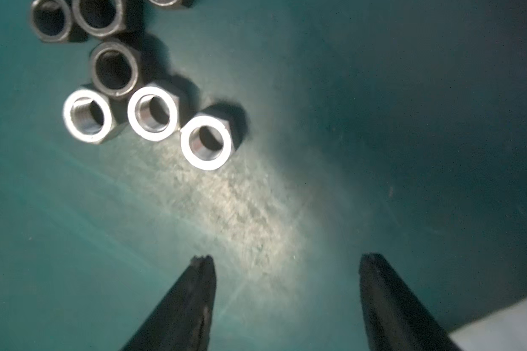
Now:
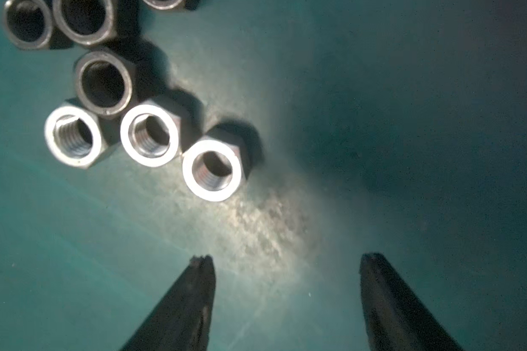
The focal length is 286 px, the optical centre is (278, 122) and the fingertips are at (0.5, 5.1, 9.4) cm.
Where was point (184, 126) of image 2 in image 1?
[182, 105]
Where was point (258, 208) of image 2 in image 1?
[247, 179]
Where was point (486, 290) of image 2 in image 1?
[447, 249]
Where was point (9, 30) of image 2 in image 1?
[35, 26]
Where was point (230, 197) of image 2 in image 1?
[222, 168]
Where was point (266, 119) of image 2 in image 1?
[252, 99]
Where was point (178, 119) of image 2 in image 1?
[177, 98]
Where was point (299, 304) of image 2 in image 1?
[285, 266]
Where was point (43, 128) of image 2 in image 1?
[61, 109]
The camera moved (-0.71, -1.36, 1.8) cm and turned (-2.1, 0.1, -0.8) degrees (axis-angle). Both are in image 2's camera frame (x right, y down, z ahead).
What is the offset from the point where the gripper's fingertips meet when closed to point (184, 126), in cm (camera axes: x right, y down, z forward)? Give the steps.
In image 1: (182, 105)
Lens distortion: small
With the camera's turn undone = (182, 105) rotated by (2.1, -0.1, 0.8) degrees = (181, 93)
Disparity in y = 93 − 126 = -33 px
Pixels from centre = 93 − 122 = -29 px
Depth = (focal length × move down − pixels from centre × move ahead) ÷ disparity = (286 × (-1.36) − (-29) × 1.8) ÷ (-33) = (-388.96 − (-52.2)) ÷ (-33) = -336.76 ÷ (-33) = 10.2 cm
Right of the camera = (x − centre x) × depth ÷ focal length = (184 − 278) × 10.2 ÷ 286 = -3.4 cm
Down from the camera = (y − centre y) × depth ÷ focal length = (126 − 122) × 10.2 ÷ 286 = 0.1 cm
From the fingertips = (right, down, depth) − fingertips = (-3.4, 0.1, 10.2) − (0.5, 5.1, 9.4) = (-3.9, -5.0, 0.8) cm
Between the fingers? no
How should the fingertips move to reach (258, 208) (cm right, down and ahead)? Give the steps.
In image 1: (247, 179)
Lens distortion: small
With the camera's turn undone = (247, 179) rotated by (2.1, -0.1, 0.8) degrees = (246, 168)
Disparity in y = 168 − 208 = -40 px
Pixels from centre = 168 − 122 = 46 px
Depth = (focal length × move down − pixels from centre × move ahead) ÷ disparity = (286 × (-1.36) − 46 × 1.8) ÷ (-40) = (-388.96 − 82.8) ÷ (-40) = -471.76 ÷ (-40) = 11.8 cm
Right of the camera ≈ -0.8 cm
Down from the camera ≈ 3.3 cm
From the fingertips = (right, down, depth) − fingertips = (-0.8, 3.3, 11.8) − (0.5, 5.1, 9.4) = (-1.3, -1.8, 2.4) cm
Between the fingers? no
